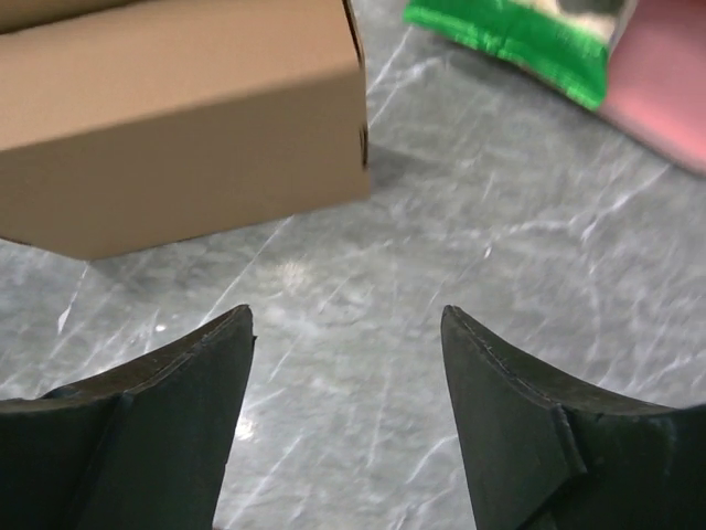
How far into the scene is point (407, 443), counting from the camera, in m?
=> approx. 0.351 m
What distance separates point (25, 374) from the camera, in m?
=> approx. 0.367 m
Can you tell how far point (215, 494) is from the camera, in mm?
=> approx. 113 mm
